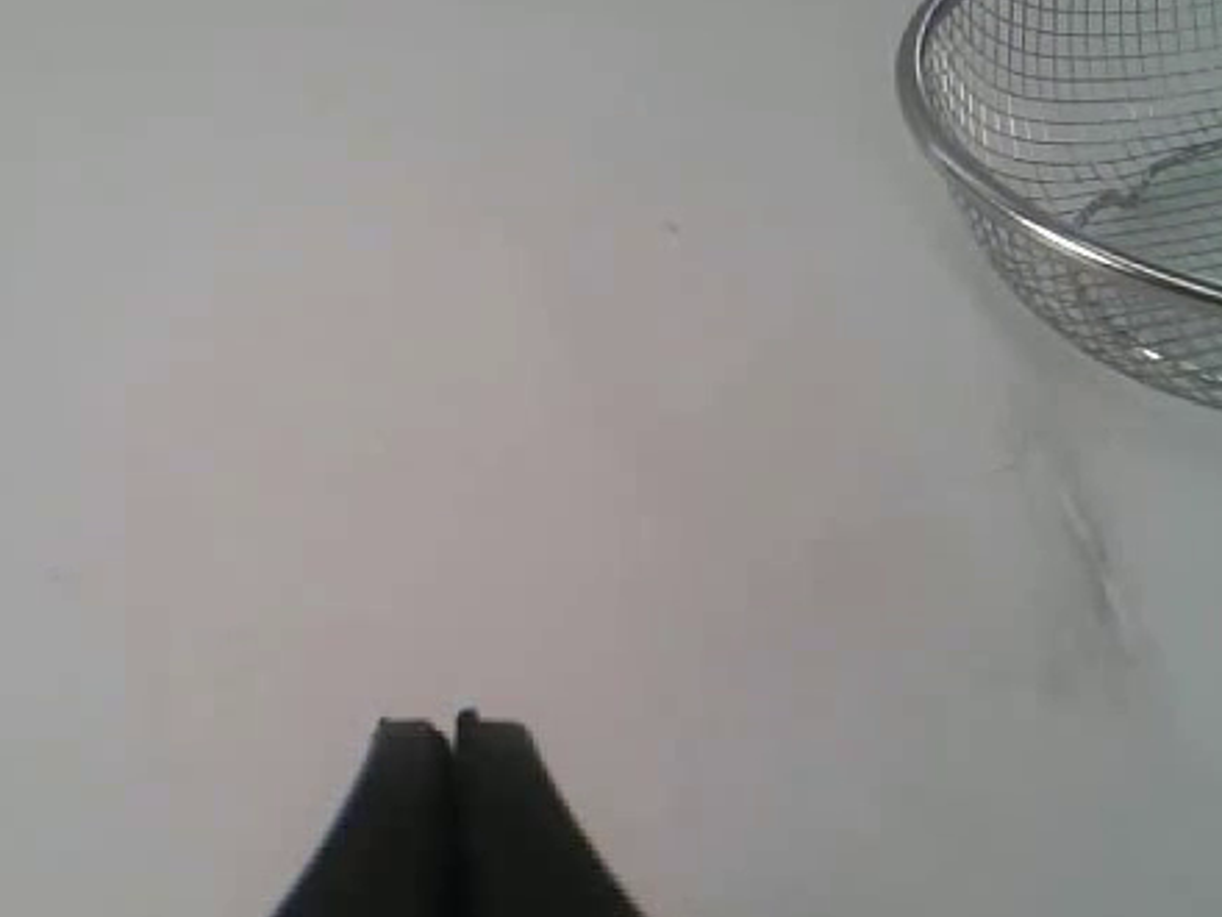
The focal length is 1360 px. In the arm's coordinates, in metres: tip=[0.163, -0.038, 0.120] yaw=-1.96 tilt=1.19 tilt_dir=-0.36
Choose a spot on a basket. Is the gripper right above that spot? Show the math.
Basket: pixel (1112, 84)
Going straight down, the gripper lands: below the picture
Error right in the picture ≈ 0.200 m
Error up in the picture ≈ 0.326 m
Picture right, in the arm's axes = (cos(yaw), sin(yaw)) = (cos(-1.96), sin(-1.96)) = (-0.379, -0.925)
Picture up, in the arm's axes = (-sin(yaw), cos(yaw)) = (0.925, -0.379)
Move = error right × picture right + error up × picture up = 0.200 × (-0.379, -0.925) + 0.326 × (0.925, -0.379) = (0.226, -0.309) m
Goal = tip + move = (0.163, -0.038) + (0.226, -0.309) = (0.389, -0.347) m
Length of the move = √(0.226² + (-0.309)²) = 0.383 m
Lined up (within 0.02 m)? 0.383 ≥ 0.02, so no
